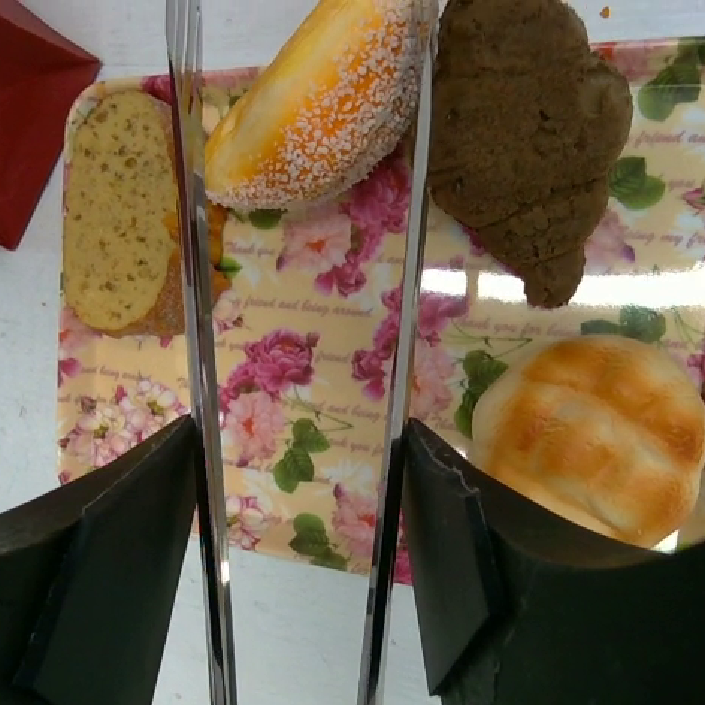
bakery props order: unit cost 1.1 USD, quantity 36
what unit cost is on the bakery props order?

1.1 USD

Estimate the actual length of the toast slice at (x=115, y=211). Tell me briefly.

Maybe 11.2cm.

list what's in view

A floral tray with a bread slice, a sugary-looking curved roll, a dark brown croissant-like piece and a round bun, plus the gripper's two long metal prongs and a red object at the top left.

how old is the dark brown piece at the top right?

Can't tell its age from a photo.

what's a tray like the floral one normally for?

It's normally used for carrying or serving food and drinks.

